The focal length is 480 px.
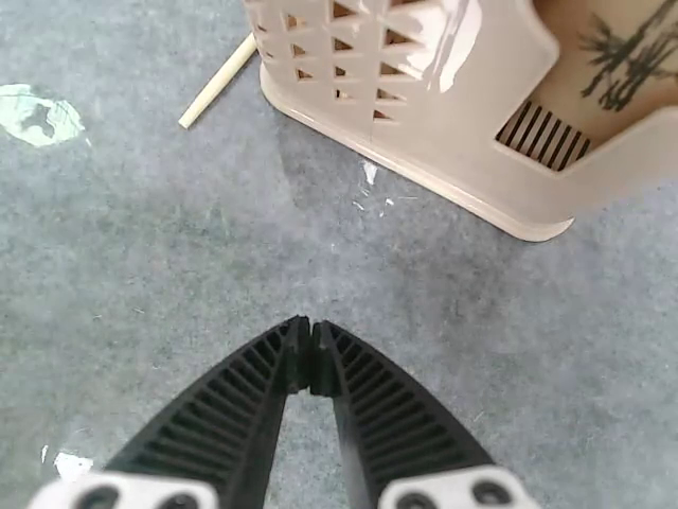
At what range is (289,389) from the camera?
11.9 centimetres

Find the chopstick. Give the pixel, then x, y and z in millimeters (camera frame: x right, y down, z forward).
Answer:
[217,85], at (-56, -72, 203)

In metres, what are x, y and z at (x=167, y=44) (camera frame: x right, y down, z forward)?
(-0.078, -0.091, 0.206)

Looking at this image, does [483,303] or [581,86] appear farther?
[483,303]

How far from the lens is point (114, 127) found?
0.200 meters

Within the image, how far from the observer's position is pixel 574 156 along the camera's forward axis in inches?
5.22

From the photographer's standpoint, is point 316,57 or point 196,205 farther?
point 196,205

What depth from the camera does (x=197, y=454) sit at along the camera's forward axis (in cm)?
8.4

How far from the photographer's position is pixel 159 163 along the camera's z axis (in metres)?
0.198

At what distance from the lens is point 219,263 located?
0.633ft

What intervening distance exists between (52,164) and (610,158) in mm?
204

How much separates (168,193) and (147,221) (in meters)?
0.014

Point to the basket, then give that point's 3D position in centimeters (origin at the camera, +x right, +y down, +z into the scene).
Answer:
(423,107), at (2.2, -4.4, 14.4)

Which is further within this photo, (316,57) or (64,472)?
(64,472)

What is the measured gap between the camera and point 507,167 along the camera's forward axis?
15.1 cm

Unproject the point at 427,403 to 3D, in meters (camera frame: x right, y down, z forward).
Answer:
(0.016, 0.030, 0.098)

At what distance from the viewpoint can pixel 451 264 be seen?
19.4 centimetres

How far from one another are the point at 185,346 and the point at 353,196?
9.0 centimetres

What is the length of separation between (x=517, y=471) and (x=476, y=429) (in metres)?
0.021
